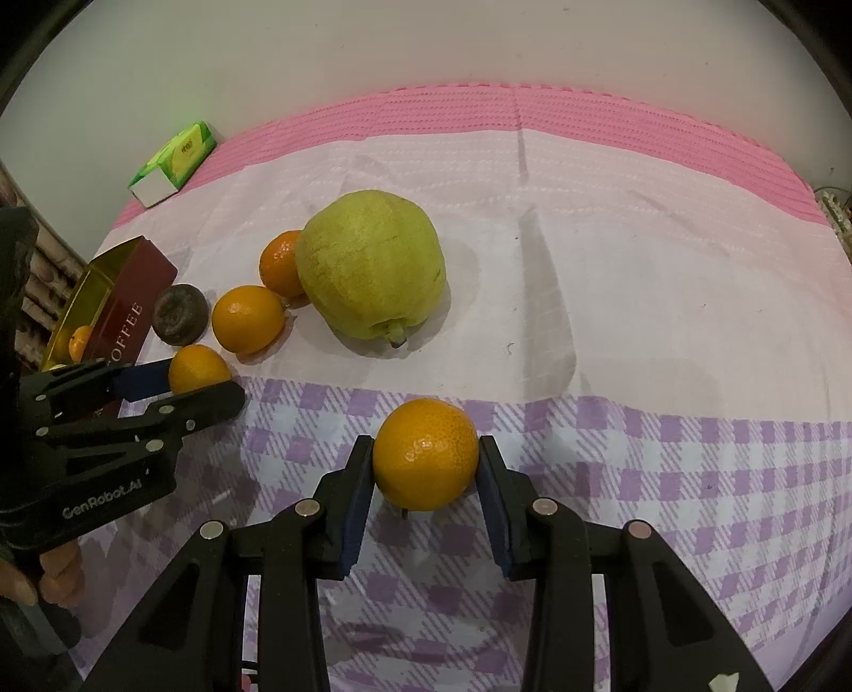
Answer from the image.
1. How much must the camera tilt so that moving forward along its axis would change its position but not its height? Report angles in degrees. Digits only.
61
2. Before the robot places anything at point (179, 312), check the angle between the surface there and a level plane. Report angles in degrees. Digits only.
33
